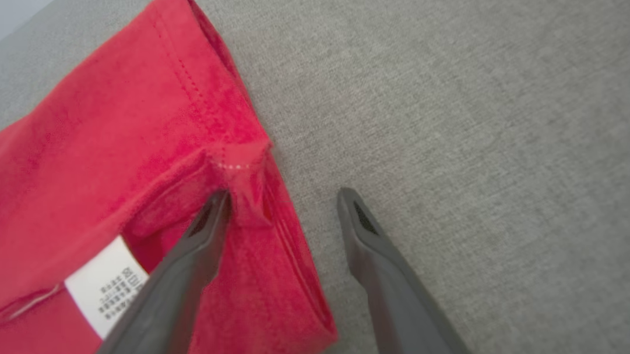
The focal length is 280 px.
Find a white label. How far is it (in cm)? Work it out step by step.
Position in the image: (105, 283)
Edge pixels: (81, 311), (139, 264)
Span in pixels = √((139 - 81)² + (311 - 264)²) = 75 px
Physical span ≈ 2.6 cm
Depth = focal length · physical span / span in pixels = 280 · 2.6 / 75 = 9.7 cm
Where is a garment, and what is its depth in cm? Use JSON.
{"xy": [141, 137], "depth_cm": 11.4}
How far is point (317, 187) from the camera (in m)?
0.103
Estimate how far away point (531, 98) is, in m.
0.092
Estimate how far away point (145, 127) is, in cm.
11.4
